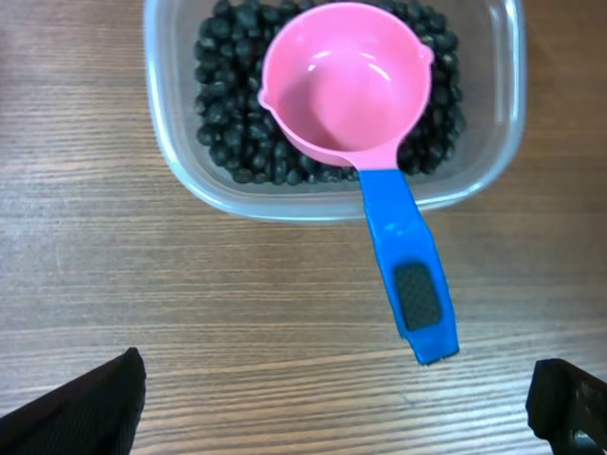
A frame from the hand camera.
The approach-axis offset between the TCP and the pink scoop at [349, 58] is 14.3 cm.
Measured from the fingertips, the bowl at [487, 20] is 17.3 cm away.
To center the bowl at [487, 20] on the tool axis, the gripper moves 6.6 cm to the right and 8.0 cm up.
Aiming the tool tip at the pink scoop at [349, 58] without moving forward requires 0.2 cm to the right and 6.3 cm up.
